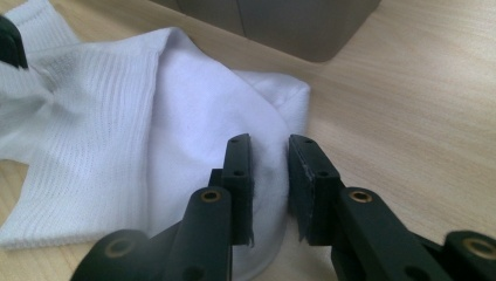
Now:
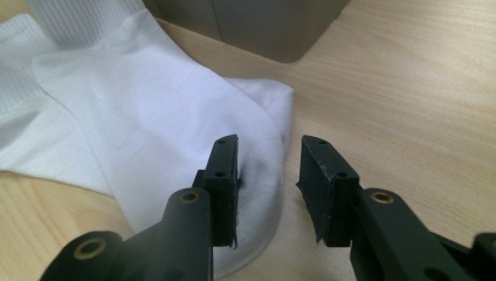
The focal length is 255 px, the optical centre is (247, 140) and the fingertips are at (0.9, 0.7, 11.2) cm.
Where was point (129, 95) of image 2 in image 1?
[134, 89]
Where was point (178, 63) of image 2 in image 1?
[187, 56]
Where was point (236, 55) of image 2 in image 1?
[259, 52]
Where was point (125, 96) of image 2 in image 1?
[130, 90]
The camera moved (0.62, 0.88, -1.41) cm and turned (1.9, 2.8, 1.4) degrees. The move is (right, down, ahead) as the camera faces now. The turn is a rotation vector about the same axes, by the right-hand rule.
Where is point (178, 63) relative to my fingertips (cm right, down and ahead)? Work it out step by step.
Same point in image 1: (187, 56)
Lens distortion: small
With the camera's turn undone = (187, 56) rotated by (-1.9, -2.8, -1.4) degrees = (172, 66)
Disparity in x = 172 - 178 = -6 px, too small to triangulate
Depth ≈ 13.8 cm
Right of the camera = (x - centre x) * depth / focal length = (178 - 247) * 13.8 / 255 = -3.7 cm
Down from the camera = (y - centre y) * depth / focal length = (63 - 140) * 13.8 / 255 = -4.2 cm
From the fingertips = (right, down, depth) - fingertips = (-3.7, -4.2, 13.8) - (0.9, 0.7, 11.2) = (-4.6, -4.9, 2.6) cm
Between the fingers? no
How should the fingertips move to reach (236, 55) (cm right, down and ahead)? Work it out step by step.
Same point in image 1: (259, 52)
Lens distortion: small
With the camera's turn undone = (259, 52) rotated by (-1.9, -2.8, -1.4) degrees = (244, 61)
Disparity in x = 244 - 236 = 8 px, too small to triangulate
Depth ≈ 17.2 cm
Right of the camera = (x - centre x) * depth / focal length = (236 - 247) * 17.2 / 255 = -0.7 cm
Down from the camera = (y - centre y) * depth / focal length = (55 - 140) * 17.2 / 255 = -5.7 cm
From the fingertips = (right, down, depth) - fingertips = (-0.7, -5.7, 17.2) - (0.9, 0.7, 11.2) = (-1.6, -6.4, 6.0) cm
Between the fingers? no
